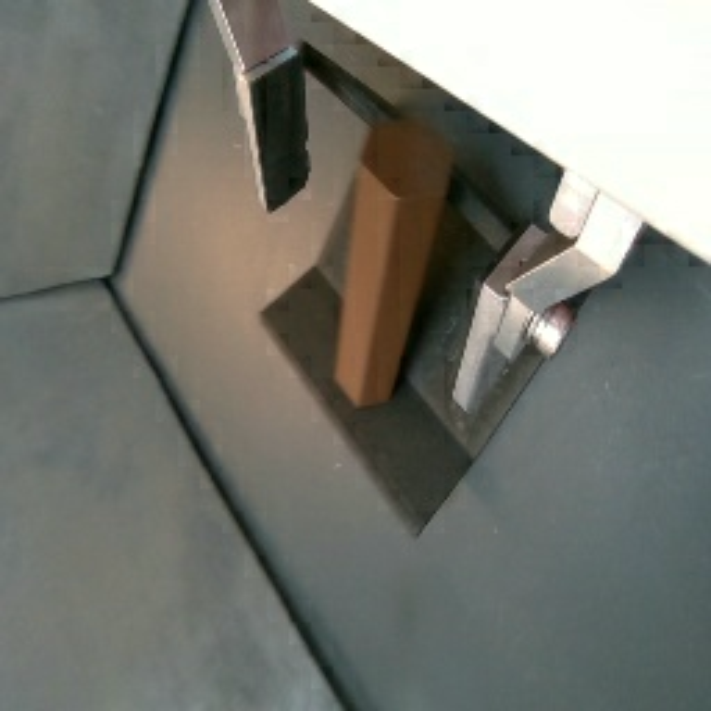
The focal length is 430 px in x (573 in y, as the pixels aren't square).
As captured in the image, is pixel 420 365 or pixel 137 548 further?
pixel 137 548

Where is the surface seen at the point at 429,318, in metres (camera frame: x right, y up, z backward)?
(0.041, 0.014, -0.216)

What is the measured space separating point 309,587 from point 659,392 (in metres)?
0.214

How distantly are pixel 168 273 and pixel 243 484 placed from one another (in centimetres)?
13.7

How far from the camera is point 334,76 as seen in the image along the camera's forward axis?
16.6 centimetres

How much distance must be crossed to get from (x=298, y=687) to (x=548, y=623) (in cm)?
15.2

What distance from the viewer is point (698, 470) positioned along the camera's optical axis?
16.7 centimetres

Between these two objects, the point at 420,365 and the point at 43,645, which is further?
the point at 43,645

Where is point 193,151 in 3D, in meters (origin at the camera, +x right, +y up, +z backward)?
(-0.111, 0.110, -0.310)

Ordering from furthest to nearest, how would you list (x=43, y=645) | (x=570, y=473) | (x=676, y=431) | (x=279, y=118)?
(x=43, y=645) → (x=570, y=473) → (x=676, y=431) → (x=279, y=118)

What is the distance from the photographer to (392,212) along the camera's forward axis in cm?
13.6

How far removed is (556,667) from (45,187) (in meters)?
0.418

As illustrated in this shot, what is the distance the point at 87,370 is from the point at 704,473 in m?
0.394

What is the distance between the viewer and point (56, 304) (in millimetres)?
373

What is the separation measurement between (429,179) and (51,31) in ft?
0.998

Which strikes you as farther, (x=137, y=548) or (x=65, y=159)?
(x=65, y=159)

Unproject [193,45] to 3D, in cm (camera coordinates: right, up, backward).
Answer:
(-10.8, 16.3, -30.1)

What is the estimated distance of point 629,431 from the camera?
0.587 ft

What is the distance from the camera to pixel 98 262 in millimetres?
365

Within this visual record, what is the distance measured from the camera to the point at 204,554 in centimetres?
29.6

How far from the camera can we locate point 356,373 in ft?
0.653

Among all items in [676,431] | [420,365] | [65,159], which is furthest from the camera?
[65,159]

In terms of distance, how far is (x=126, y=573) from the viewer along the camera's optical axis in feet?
0.960
